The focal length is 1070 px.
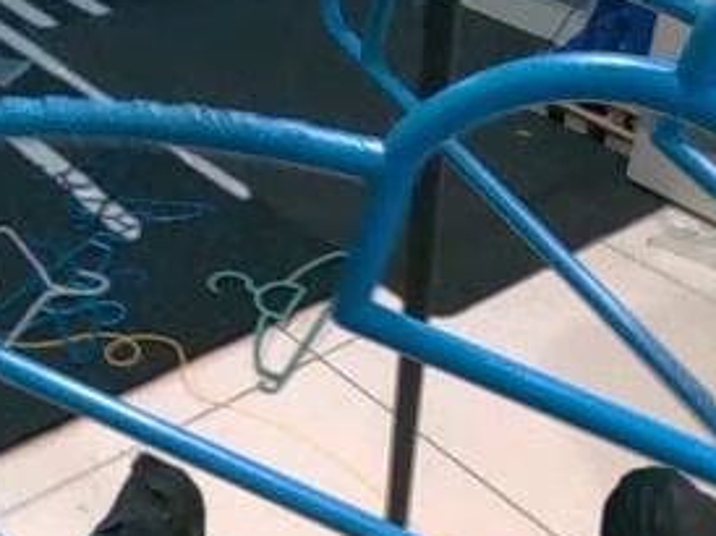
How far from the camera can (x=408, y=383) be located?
651 millimetres

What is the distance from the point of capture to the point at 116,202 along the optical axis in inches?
57.22

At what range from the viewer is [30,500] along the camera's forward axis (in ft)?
3.42

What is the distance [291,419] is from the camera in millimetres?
1176

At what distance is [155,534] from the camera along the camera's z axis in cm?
8.8

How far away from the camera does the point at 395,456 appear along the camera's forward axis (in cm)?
67.6

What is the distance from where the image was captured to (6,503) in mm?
1036
